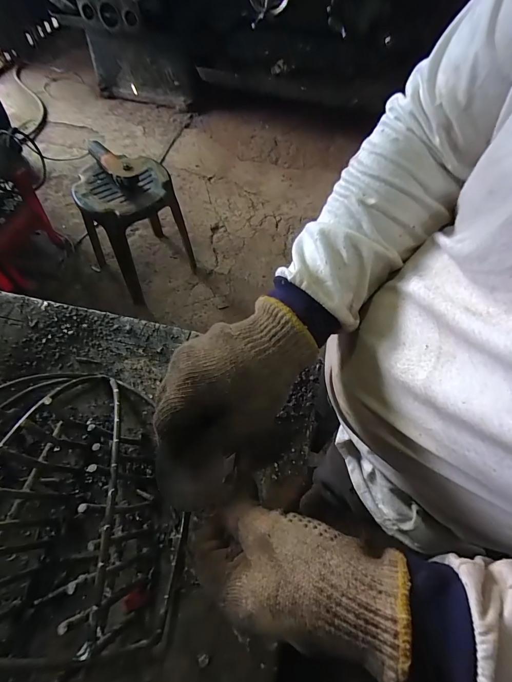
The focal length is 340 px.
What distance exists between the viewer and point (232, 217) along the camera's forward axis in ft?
5.568

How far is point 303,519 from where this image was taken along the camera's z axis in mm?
217

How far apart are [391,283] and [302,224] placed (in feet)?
5.002

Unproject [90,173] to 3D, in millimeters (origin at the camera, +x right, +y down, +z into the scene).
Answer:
(-563, -570, 1147)

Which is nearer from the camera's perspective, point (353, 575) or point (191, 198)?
point (353, 575)

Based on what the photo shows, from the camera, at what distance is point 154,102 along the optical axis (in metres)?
1.959

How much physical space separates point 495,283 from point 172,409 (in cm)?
21.7

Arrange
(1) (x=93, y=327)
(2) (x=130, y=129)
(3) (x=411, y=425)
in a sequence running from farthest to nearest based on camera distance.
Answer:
1. (2) (x=130, y=129)
2. (1) (x=93, y=327)
3. (3) (x=411, y=425)

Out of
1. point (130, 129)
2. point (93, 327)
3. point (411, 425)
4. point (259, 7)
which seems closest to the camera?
point (411, 425)

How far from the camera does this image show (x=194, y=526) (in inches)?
11.10

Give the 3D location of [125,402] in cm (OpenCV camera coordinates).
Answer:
(-12.8, 6.1, 33.0)

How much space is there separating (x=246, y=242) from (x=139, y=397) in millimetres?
1380

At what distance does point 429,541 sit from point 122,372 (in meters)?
0.378

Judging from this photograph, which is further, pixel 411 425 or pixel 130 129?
pixel 130 129

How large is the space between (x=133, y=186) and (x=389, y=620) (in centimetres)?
121.8

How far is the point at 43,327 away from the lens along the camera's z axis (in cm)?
36.2

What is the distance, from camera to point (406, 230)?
26.9cm

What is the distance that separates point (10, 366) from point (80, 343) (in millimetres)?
72

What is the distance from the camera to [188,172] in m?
1.803

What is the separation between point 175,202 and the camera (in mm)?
1195

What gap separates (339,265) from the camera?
10.36 inches

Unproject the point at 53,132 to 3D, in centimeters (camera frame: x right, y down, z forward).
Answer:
(-109.2, -112.5, 182.0)

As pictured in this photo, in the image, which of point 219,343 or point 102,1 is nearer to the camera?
point 219,343
